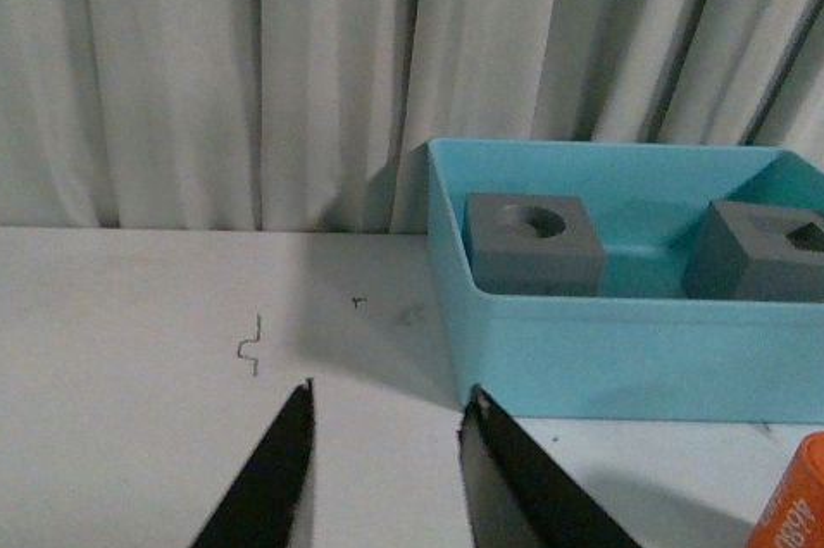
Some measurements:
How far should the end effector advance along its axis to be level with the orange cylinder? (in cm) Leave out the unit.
13.7

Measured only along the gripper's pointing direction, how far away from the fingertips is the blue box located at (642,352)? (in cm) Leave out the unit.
25.3

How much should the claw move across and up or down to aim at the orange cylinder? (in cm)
right: 23.1, down: 22.4

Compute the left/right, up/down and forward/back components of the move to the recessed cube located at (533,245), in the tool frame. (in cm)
right: 14.6, down: 17.2, forward: 34.1

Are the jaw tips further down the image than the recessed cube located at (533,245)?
yes

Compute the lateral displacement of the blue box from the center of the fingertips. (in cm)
right: 19.3

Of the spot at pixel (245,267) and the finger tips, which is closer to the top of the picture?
the spot at pixel (245,267)

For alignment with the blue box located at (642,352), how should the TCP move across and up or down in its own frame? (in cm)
right: 19.3, down: 19.7

